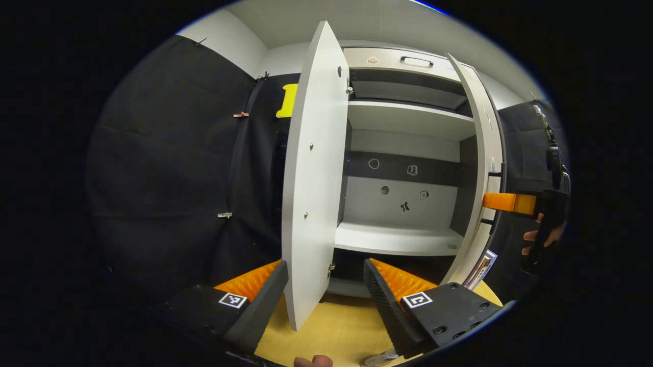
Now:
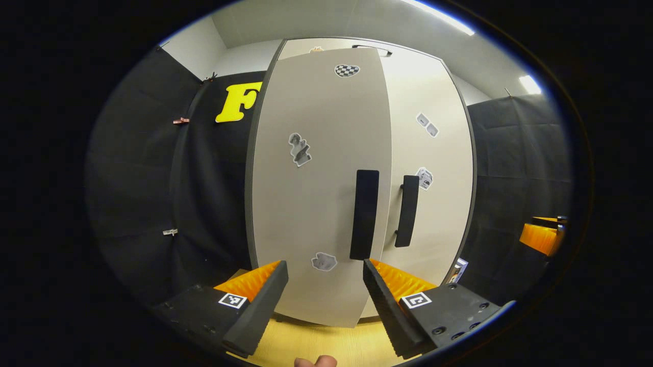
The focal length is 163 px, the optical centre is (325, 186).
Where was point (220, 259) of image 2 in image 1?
[270, 242]
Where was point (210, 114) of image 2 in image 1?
[270, 110]
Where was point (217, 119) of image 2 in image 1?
[277, 115]
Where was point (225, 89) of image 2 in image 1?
[281, 88]
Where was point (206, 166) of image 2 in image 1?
[267, 157]
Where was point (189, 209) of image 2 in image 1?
[246, 194]
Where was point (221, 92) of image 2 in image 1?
[278, 90]
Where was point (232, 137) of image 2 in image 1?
hidden
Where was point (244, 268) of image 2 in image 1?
hidden
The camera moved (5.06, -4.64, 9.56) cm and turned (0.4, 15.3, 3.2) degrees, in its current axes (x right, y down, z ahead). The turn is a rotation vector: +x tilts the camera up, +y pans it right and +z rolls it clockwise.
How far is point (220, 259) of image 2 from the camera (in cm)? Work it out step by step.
Same point in image 1: (270, 242)
Lens distortion: too large to triangulate
Depth ≈ 73.6 cm
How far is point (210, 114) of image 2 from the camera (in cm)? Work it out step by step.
Same point in image 1: (270, 110)
Lens distortion: too large to triangulate
Depth ≈ 70.3 cm
